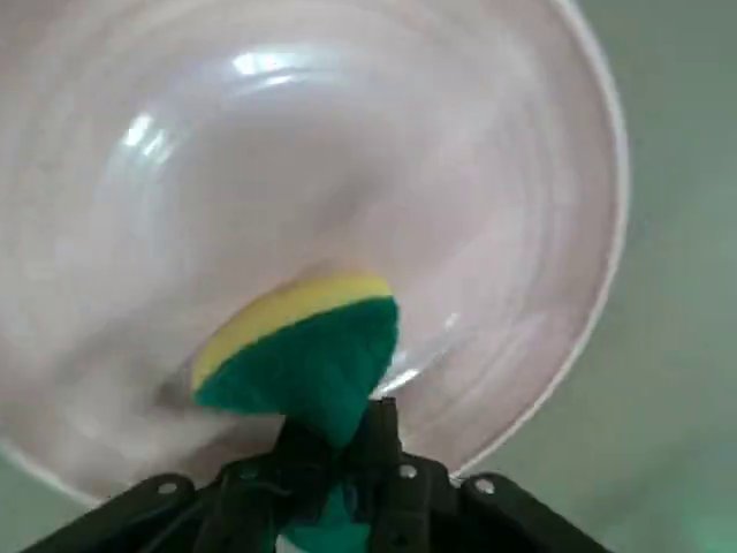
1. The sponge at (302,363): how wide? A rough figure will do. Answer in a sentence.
The sponge at (302,363) is roughly 5 centimeters across.
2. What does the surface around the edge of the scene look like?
It is a plain, grayish-green surface.
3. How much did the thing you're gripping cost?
I can't tell its price from the image.
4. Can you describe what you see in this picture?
My black gripper is holding a yellow and green sponge against a shiny, pale pinkish round dish.
